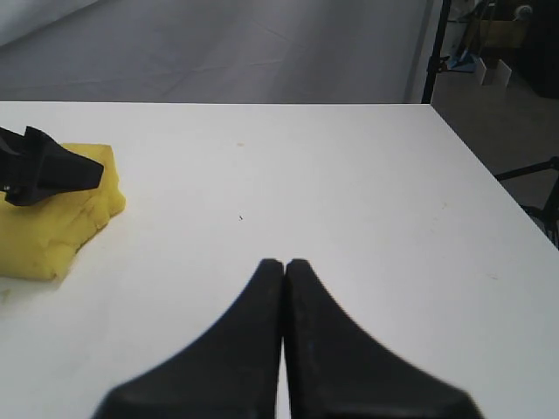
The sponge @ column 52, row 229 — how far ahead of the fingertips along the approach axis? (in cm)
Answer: It's 20.7 cm.
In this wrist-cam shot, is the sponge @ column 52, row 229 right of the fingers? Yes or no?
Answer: no
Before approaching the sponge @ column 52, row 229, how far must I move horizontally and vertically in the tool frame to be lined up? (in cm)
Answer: It's 17.4 cm to the left and 7.1 cm down in the gripper's frame.
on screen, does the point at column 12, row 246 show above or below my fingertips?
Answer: The point at column 12, row 246 appears above the fingertips in the photo.
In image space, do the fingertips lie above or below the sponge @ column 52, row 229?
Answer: In the frame, the fingertips are below the sponge @ column 52, row 229.
